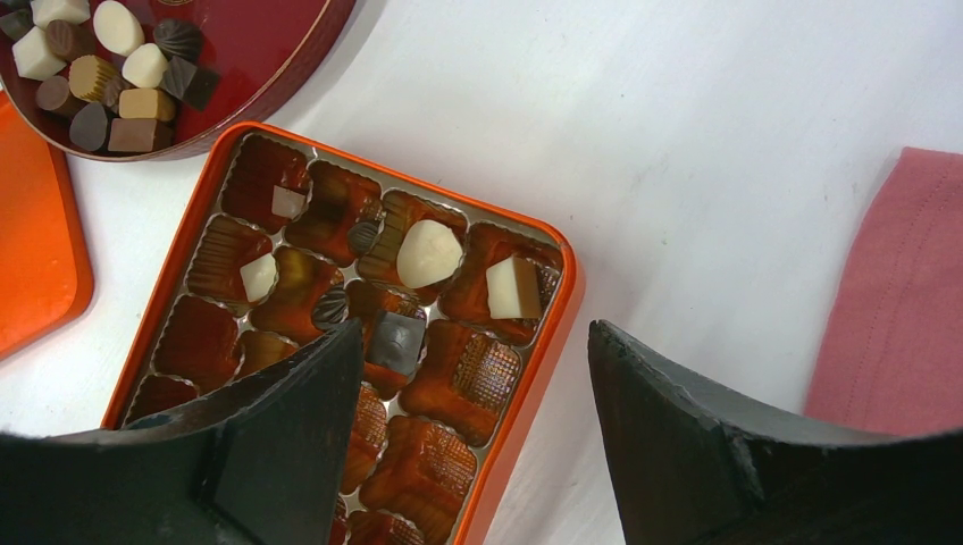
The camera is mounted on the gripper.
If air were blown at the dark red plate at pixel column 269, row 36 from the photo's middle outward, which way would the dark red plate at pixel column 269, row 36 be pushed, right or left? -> Left
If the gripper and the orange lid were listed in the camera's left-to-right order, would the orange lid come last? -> No
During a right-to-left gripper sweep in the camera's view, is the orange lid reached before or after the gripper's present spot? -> After
